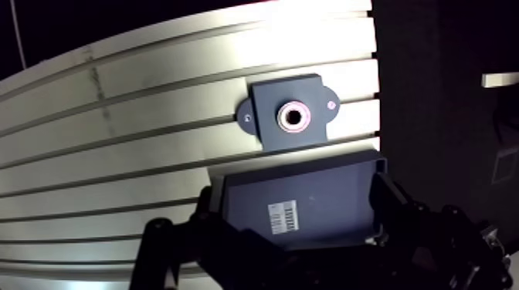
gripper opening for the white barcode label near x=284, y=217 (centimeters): 4
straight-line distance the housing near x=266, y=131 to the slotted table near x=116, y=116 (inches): 7
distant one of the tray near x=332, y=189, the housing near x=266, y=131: tray
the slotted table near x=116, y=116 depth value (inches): 13
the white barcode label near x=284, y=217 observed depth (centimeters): 39
